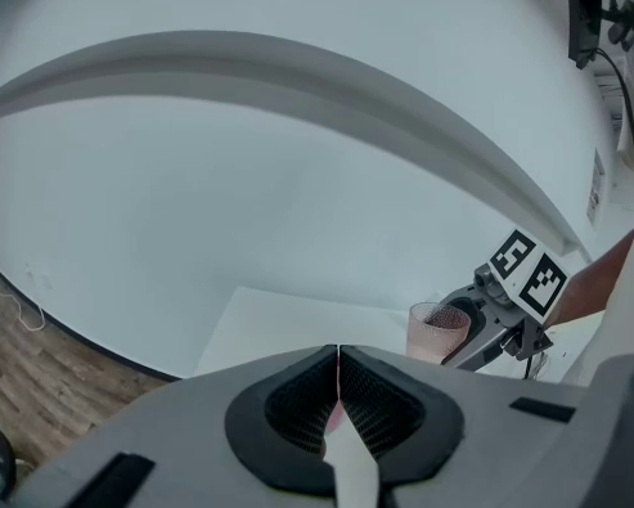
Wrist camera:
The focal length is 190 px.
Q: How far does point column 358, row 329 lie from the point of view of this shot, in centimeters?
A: 55.5 centimeters, roughly.
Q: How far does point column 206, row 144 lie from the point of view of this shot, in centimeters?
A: 52.9 centimeters, roughly.
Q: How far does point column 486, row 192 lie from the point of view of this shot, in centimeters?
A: 63.9 centimeters, roughly.
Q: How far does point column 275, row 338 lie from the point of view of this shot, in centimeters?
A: 44.9 centimeters, roughly.
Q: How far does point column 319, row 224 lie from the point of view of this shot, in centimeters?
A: 62.9 centimeters, roughly.
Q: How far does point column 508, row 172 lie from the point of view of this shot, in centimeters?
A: 55.6 centimeters, roughly.
